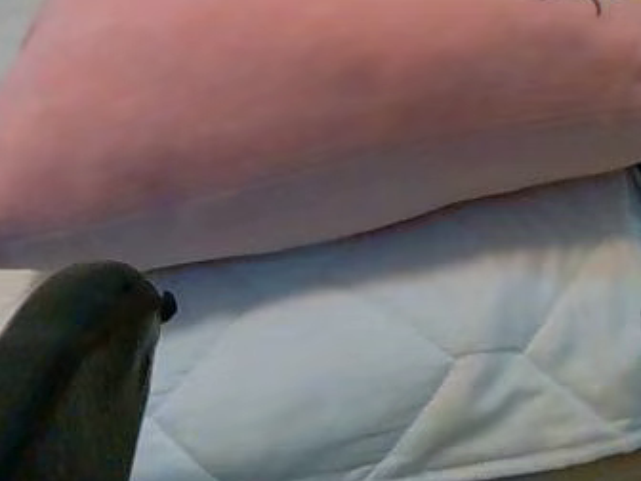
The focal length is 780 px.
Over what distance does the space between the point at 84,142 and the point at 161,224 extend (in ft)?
0.16

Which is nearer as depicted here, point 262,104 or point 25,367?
point 25,367

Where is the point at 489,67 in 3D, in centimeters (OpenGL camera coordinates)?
(7.2, 7.4, -32.9)

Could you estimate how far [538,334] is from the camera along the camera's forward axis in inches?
13.86

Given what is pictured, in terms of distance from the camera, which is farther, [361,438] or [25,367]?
[361,438]

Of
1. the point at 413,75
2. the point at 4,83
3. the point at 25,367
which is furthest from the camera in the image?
the point at 4,83

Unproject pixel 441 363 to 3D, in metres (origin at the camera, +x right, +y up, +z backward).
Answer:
(0.055, -0.055, -0.349)

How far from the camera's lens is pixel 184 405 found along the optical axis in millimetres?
356

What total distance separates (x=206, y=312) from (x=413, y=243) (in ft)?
0.35

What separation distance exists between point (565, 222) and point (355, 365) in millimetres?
128

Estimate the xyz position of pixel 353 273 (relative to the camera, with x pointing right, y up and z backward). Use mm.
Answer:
(17, -16, -379)

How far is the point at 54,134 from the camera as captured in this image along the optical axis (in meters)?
0.34

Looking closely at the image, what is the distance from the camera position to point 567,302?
35.9cm

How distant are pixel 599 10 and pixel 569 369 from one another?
6.35 inches

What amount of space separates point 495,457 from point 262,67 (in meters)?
0.20

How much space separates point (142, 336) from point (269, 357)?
26.8cm

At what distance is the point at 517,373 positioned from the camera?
0.34 meters

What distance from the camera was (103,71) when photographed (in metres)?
0.35

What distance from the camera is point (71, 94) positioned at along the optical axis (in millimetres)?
349

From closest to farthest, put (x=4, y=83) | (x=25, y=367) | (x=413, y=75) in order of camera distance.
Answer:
(x=25, y=367) → (x=413, y=75) → (x=4, y=83)

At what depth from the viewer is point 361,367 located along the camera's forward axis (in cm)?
35.2

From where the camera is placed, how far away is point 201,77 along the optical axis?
339 mm

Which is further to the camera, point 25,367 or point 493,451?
point 493,451
